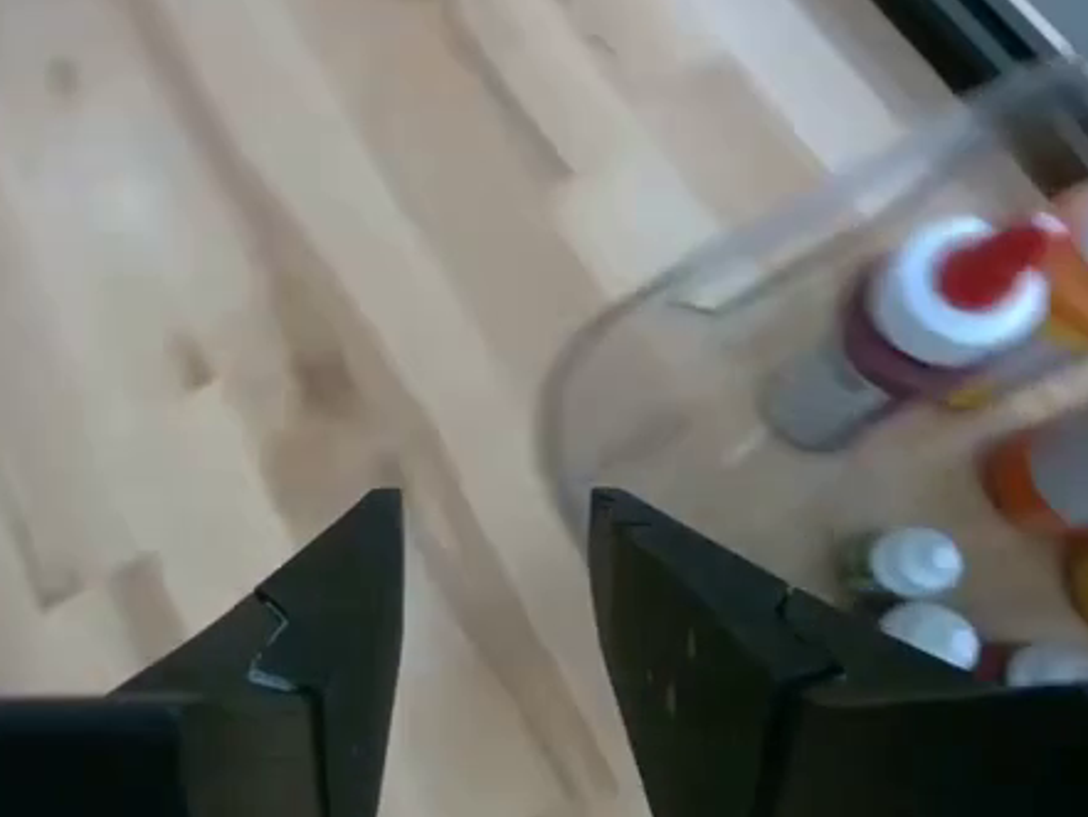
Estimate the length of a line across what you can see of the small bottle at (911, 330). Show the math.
Physical span ≈ 3.2 cm
Edges: (869, 270), (952, 387)
Span in pixels = √((952 - 869)² + (387 - 270)²) = 143 px
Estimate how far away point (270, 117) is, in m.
0.310
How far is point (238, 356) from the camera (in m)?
0.286
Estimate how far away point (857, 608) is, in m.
0.237
